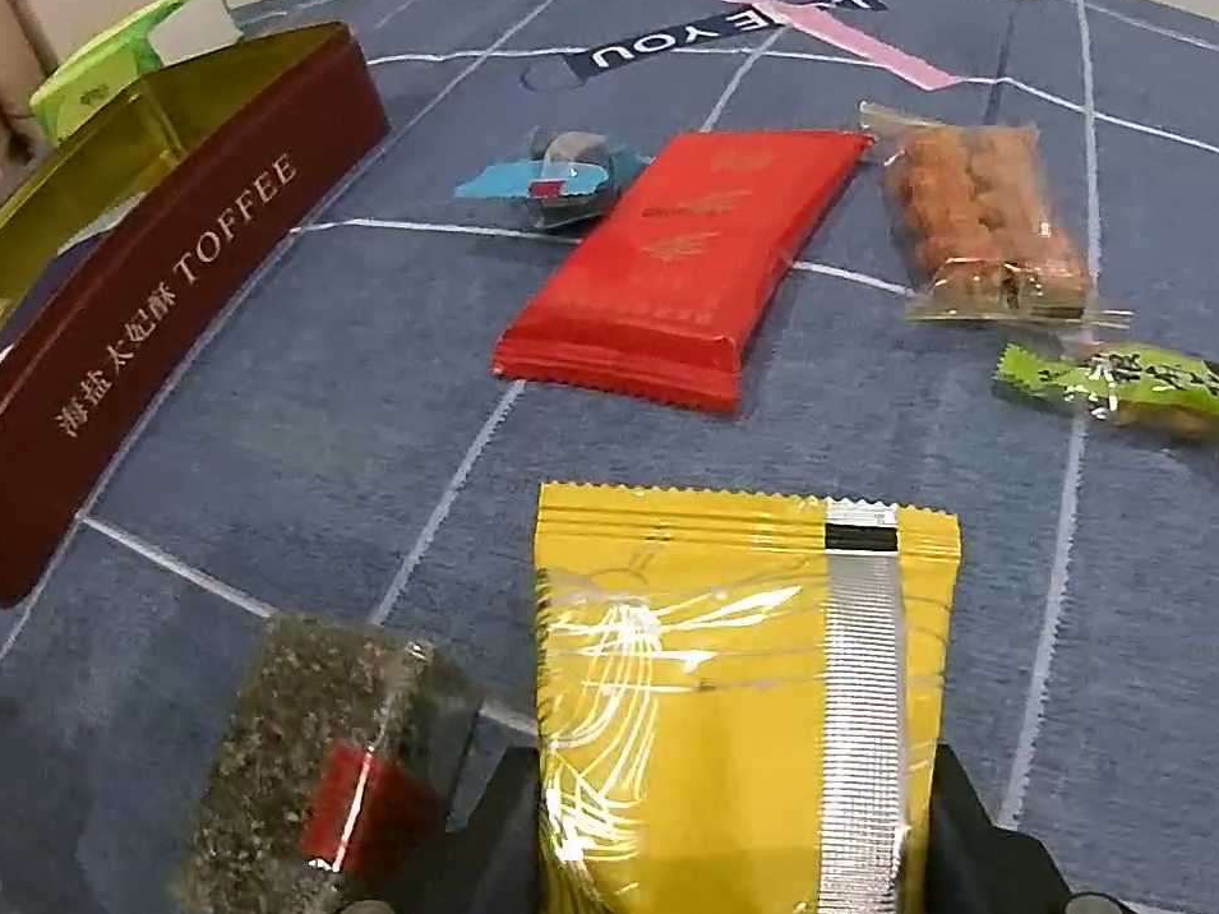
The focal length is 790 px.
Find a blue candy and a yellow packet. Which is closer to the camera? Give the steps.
Blue candy: at (548, 189), depth ≈ 17.6 cm
Yellow packet: at (733, 783), depth ≈ 10.5 cm
Depths: 10.5 < 17.6
Closer: yellow packet
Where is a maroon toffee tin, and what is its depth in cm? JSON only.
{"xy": [133, 298], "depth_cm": 17.6}
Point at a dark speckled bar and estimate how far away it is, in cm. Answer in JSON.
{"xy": [324, 783], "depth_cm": 10.6}
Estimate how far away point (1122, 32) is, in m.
0.26
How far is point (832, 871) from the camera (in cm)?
9.7
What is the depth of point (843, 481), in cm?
15.3
